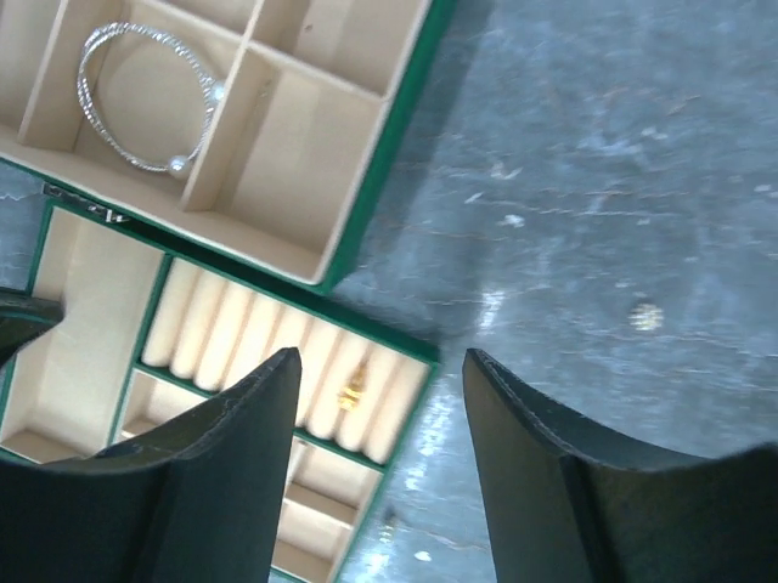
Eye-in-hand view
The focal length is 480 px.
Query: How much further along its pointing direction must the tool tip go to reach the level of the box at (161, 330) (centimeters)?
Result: Roughly 6.6 centimeters.
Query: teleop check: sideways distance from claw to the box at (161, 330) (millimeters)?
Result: From here, 116 millimeters left.
